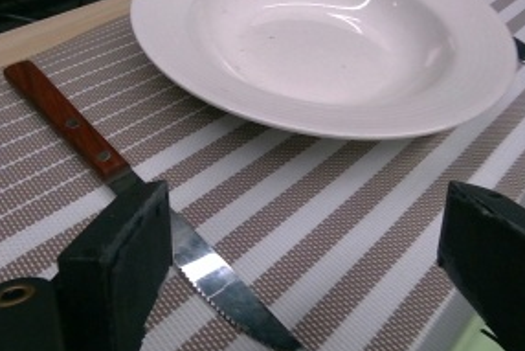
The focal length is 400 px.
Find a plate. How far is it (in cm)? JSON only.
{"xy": [323, 43], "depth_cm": 25.3}
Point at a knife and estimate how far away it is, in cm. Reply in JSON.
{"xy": [206, 267], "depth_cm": 15.6}
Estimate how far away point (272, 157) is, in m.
0.197
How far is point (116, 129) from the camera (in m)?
0.199
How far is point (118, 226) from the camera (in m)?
0.074
